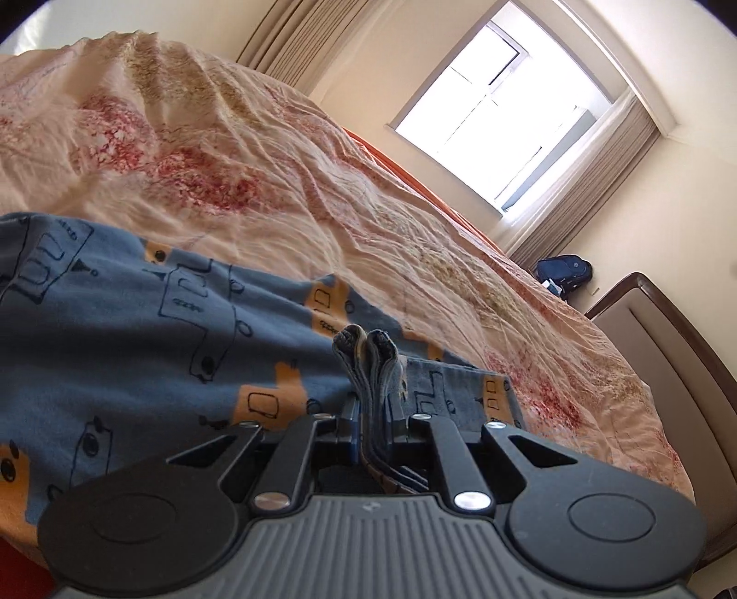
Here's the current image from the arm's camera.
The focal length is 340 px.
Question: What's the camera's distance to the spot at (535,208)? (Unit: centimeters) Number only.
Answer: 261.9

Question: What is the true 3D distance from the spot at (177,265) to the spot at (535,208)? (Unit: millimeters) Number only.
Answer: 3040

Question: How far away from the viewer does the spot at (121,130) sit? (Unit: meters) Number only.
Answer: 0.216

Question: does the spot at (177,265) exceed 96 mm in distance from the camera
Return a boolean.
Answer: true

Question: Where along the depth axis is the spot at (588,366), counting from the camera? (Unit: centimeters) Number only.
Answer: 66.5

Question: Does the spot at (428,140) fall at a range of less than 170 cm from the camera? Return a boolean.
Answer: false

